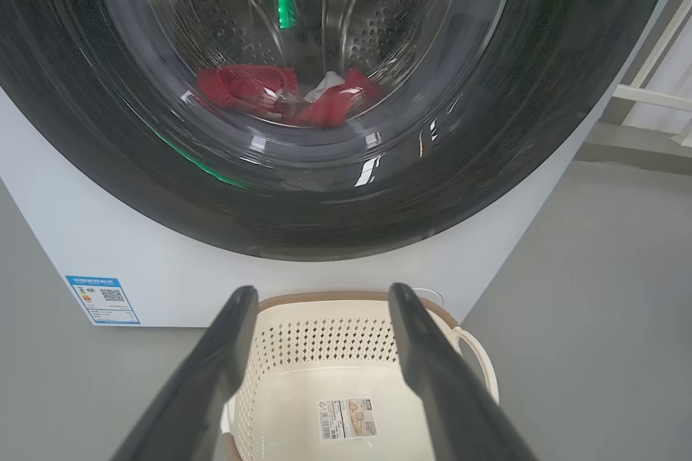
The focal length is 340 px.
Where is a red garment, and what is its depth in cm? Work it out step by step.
Location: (324, 114)
Endpoints: (315, 126), (369, 80)
Size in the image = sqrt((369 - 315)**2 + (126 - 80)**2) = 71 px
True size ~ 7.7 cm
Depth = focal length * true size / size in the image = 340 * 7.7 / 71 = 36.9 cm
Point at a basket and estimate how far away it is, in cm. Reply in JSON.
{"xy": [324, 418], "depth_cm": 45.8}
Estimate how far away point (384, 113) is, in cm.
35.5
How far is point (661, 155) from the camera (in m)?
1.14
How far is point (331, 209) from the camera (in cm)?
33.6
